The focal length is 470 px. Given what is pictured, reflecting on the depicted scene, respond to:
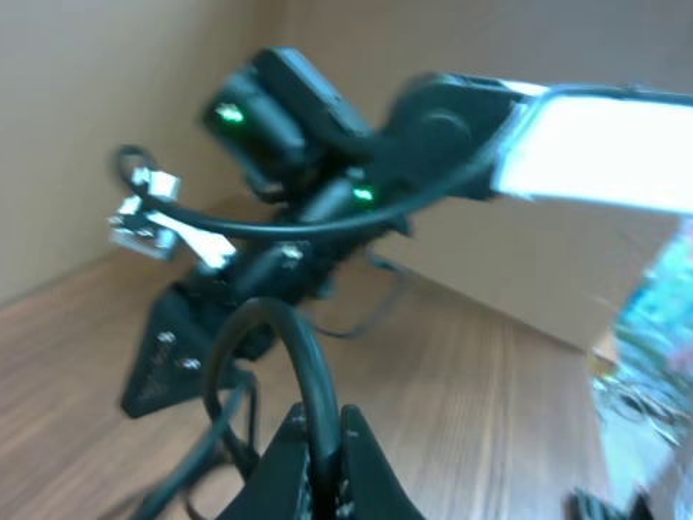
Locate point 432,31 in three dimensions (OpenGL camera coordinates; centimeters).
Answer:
(14.5, 38.8, -79.7)

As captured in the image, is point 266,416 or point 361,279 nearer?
point 266,416

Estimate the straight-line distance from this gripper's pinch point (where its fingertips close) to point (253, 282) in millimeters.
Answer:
180

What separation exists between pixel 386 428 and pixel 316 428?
55.3 cm

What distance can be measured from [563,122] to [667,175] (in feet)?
0.200

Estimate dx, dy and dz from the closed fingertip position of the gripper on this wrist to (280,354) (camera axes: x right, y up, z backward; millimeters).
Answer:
(-88, -98, -555)

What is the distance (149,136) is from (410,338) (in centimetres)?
51.7

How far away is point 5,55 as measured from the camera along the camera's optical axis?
0.446 m

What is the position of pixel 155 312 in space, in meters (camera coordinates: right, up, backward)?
(-0.106, -0.029, -0.255)

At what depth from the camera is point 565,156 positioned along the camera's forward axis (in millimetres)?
245

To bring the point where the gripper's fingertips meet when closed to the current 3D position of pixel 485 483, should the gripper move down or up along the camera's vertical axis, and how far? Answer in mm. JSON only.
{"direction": "down", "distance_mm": 237}

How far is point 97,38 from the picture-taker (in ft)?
1.756

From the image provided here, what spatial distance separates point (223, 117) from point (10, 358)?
1.446 ft

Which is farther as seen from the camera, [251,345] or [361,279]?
[361,279]

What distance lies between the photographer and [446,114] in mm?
234

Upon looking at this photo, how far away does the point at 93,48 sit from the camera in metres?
0.535

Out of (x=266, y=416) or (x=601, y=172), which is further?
(x=266, y=416)

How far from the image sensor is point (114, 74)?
0.581 metres

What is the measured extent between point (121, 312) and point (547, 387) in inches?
26.26

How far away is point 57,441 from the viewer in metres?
0.447

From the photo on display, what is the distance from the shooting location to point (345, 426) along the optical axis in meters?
0.080

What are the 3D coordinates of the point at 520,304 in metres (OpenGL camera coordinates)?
(0.339, -0.086, -0.928)

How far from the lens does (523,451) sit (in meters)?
0.636

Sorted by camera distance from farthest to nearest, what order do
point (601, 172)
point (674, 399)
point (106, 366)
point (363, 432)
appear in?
point (674, 399), point (106, 366), point (601, 172), point (363, 432)

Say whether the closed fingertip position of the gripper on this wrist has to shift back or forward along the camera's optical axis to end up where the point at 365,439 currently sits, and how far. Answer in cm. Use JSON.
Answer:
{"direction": "back", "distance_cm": 1.9}

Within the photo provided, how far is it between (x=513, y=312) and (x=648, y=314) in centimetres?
180.0

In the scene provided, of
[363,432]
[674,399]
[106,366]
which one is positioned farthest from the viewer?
[674,399]
